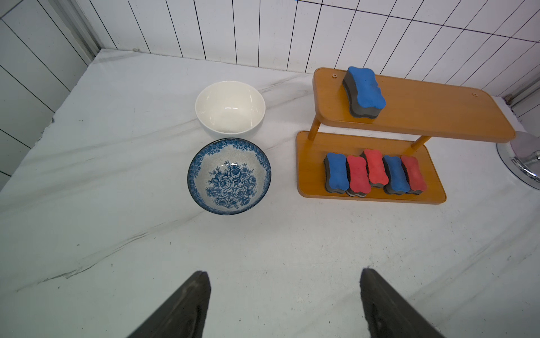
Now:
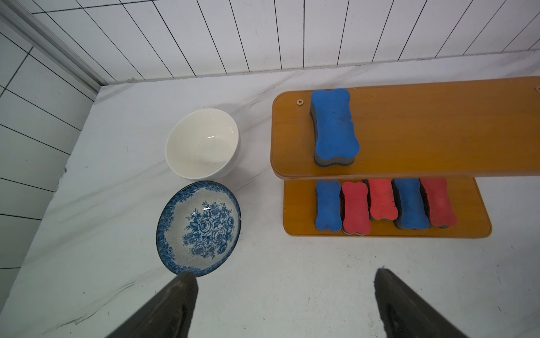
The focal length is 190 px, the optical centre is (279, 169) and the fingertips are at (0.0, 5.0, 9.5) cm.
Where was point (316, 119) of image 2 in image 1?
[353, 83]
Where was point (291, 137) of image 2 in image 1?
[331, 96]
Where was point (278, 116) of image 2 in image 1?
[320, 82]
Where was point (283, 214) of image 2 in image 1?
[297, 179]
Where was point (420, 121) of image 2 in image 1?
[413, 99]
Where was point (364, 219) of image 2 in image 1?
[365, 182]
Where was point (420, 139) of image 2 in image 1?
[416, 110]
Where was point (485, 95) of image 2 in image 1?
[449, 91]
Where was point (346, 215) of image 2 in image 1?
[351, 179]
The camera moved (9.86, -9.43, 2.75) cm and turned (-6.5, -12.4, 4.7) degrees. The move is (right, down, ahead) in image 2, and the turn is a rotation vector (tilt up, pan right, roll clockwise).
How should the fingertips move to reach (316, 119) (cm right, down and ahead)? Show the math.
Same point in image 1: (353, 83)
Lens distortion: small
Corrected for the turn = (353, 83) rotated by (6.5, 12.4, -4.7) degrees = (403, 34)
Parallax in x = 403 - 316 = 87 px
Pixels from centre = 403 - 279 = 124 px
Depth = (focal length * move right - pixels from centre * move ahead) / parallax = (190 * 9.86 - 124 * 2.75) / 87 = (1873.4 - 341) / 87 = 1532.4 / 87 = 17.6 cm
Right of the camera ≈ 3.5 cm
Down from the camera ≈ -4.4 cm
Offset = (right, down, depth) - fingertips = (3.5, -4.4, 17.6) - (0.0, 5.0, 9.5) = (3.5, -9.4, 8.1) cm
Is that point where the fingertips would close? no
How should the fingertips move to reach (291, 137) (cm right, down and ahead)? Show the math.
Same point in image 1: (331, 96)
Lens distortion: small
Corrected for the turn = (331, 96) rotated by (6.5, 12.4, -4.7) degrees = (375, 55)
Parallax in x = 375 - 291 = 84 px
Pixels from centre = 375 - 279 = 96 px
Depth = (focal length * move right - pixels from centre * move ahead) / parallax = (190 * 9.86 - 96 * 2.75) / 84 = (1873.4 - 264) / 84 = 1609.4 / 84 = 19.2 cm
Right of the camera ≈ 1.3 cm
Down from the camera ≈ -3.1 cm
Offset = (right, down, depth) - fingertips = (1.3, -3.1, 19.2) - (0.0, 5.0, 9.5) = (1.3, -8.1, 9.7) cm
Is that point where the fingertips would close? no
